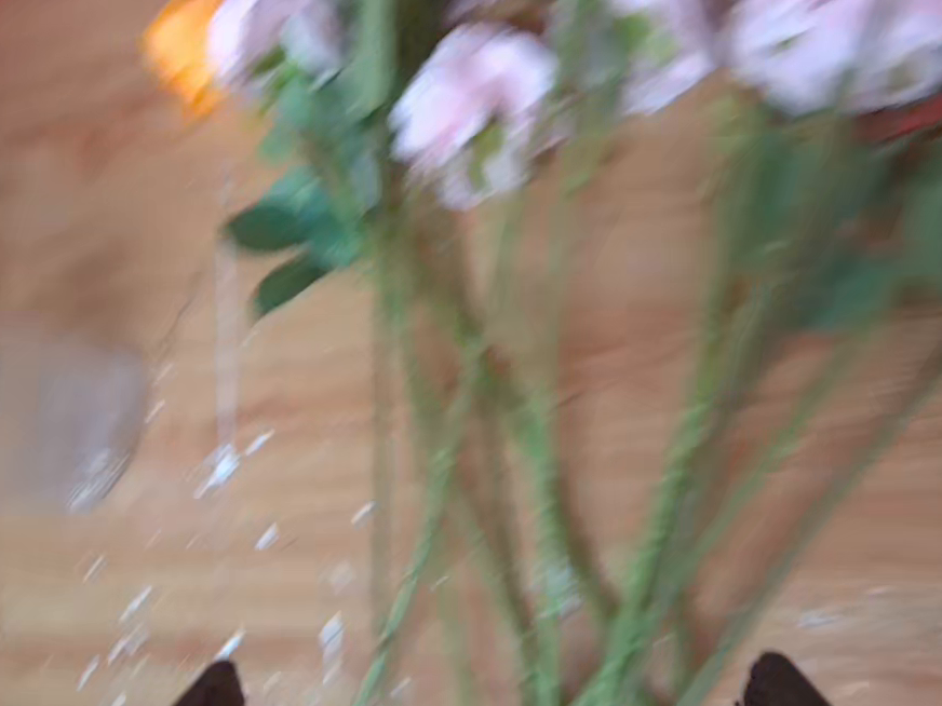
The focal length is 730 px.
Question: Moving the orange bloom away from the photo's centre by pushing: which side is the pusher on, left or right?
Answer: Right

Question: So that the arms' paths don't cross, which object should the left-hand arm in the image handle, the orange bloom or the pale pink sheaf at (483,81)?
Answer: The orange bloom

